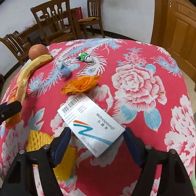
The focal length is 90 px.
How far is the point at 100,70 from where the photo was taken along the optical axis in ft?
0.629

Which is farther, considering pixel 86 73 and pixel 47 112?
pixel 86 73

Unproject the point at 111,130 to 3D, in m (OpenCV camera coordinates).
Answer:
(0.016, 0.038, 0.104)

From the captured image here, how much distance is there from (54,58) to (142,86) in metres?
0.261

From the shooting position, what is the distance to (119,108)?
139mm

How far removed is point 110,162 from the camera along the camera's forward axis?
0.098 metres

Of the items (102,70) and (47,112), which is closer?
(47,112)

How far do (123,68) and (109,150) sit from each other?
161 mm

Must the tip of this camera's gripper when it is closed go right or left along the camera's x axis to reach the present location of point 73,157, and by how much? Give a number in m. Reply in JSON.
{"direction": "left", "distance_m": 0.031}

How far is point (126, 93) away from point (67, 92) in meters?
0.098

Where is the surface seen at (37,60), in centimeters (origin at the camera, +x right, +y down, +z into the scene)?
(-18.1, -11.7, 22.0)

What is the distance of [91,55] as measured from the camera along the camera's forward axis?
23.3 centimetres

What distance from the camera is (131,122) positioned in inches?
4.95

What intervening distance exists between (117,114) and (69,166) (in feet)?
0.330

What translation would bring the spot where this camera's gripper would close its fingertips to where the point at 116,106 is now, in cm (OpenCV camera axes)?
(3.0, -3.2, 1.6)

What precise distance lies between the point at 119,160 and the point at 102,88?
120 mm

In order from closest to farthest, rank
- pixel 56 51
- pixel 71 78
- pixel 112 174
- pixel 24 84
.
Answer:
1. pixel 112 174
2. pixel 24 84
3. pixel 71 78
4. pixel 56 51

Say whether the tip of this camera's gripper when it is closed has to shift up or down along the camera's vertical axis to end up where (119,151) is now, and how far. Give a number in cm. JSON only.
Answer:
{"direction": "down", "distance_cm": 2.5}

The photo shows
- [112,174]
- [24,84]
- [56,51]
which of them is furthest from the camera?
[56,51]

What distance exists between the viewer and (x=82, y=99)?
0.436 feet

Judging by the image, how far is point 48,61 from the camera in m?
0.250

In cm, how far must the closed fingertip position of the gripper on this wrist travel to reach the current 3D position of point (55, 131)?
6.8

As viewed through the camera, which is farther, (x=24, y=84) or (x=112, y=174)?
(x=24, y=84)

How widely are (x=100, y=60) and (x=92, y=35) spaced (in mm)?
1944

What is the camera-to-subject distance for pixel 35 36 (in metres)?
1.404

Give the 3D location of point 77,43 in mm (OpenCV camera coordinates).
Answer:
(-76, -202, 295)

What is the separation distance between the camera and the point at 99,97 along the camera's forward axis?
15.5 cm
